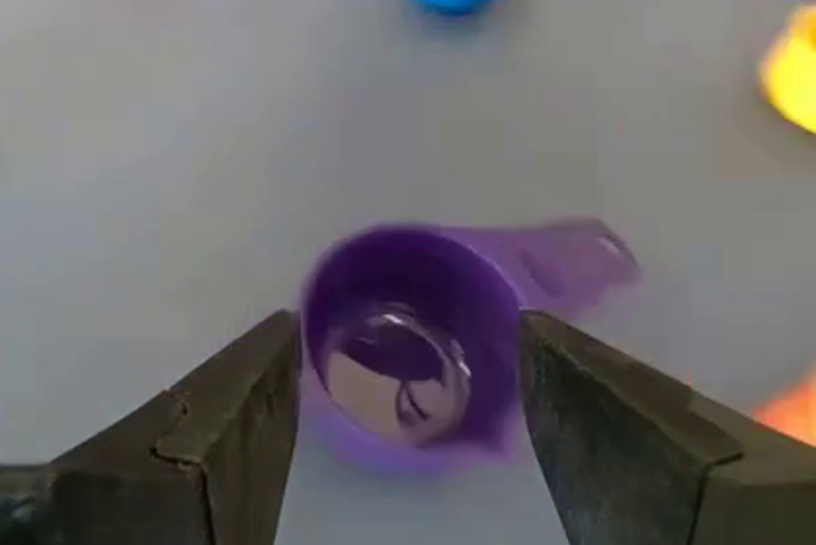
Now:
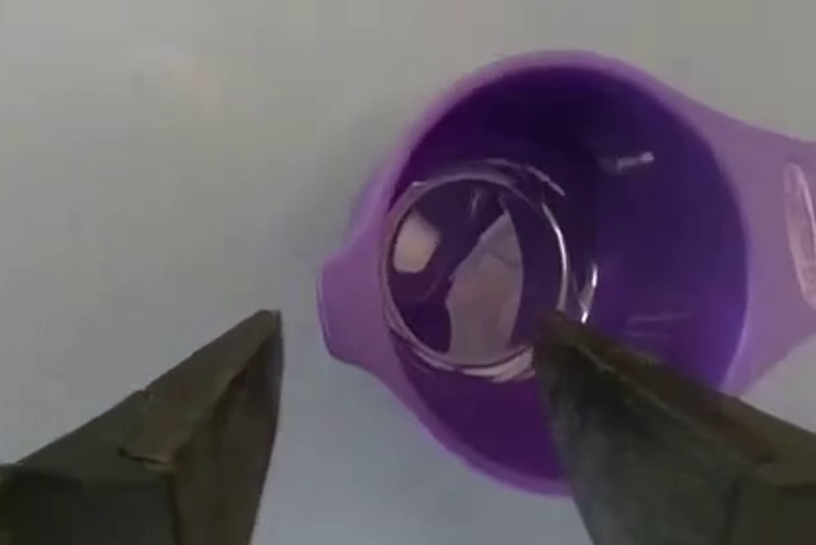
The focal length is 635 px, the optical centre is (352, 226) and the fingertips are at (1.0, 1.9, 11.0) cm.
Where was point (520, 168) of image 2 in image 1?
[388, 306]
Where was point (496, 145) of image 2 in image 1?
[367, 291]
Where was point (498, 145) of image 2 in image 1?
[368, 291]
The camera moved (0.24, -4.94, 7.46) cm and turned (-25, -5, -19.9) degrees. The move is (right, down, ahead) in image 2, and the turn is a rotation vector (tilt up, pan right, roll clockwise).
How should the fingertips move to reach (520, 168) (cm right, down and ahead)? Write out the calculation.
In image 1: (388, 306)
Lens distortion: small
Corrected for the turn = (388, 306) rotated by (25, 5, 19.9) degrees = (465, 45)
Parallax in y = 45 − 168 = -123 px
Pixels from centre = 45 − 226 = -181 px
Depth = (focal length × move down − pixels from centre × move ahead) / parallax = (635 × (-4.94) − (-181) × 7.46) / (-123) = (-3136.9 − (-1350.26)) / (-123) = -1786.64 / (-123) = 14.5 cm
Right of the camera = (x − centre x) × depth / focal length = (520 − 352) × 14.5 / 635 = 3.8 cm
Down from the camera = (y − centre y) × depth / focal length = (168 − 226) × 14.5 / 635 = -1.3 cm
Offset = (right, down, depth) − fingertips = (3.8, -1.3, 14.5) − (1.0, 1.9, 11.0) = (2.8, -3.2, 3.5) cm
Between the fingers? no
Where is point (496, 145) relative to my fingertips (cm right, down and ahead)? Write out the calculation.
In image 1: (367, 291)
Lens distortion: small
Corrected for the turn = (367, 291) rotated by (25, 5, 19.9) degrees = (450, 22)
Parallax in y = 22 − 145 = -123 px
Pixels from centre = 22 − 226 = -204 px
Depth = (focal length × move down − pixels from centre × move ahead) / parallax = (635 × (-4.94) − (-204) × 7.46) / (-123) = (-3136.9 − (-1521.84)) / (-123) = -1615.06 / (-123) = 13.1 cm
Right of the camera = (x − centre x) × depth / focal length = (496 − 352) × 13.1 / 635 = 3.0 cm
Down from the camera = (y − centre y) × depth / focal length = (145 − 226) × 13.1 / 635 = -1.7 cm
Offset = (right, down, depth) − fingertips = (3.0, -1.7, 13.1) − (1.0, 1.9, 11.0) = (2.0, -3.6, 2.1) cm
Between the fingers? no
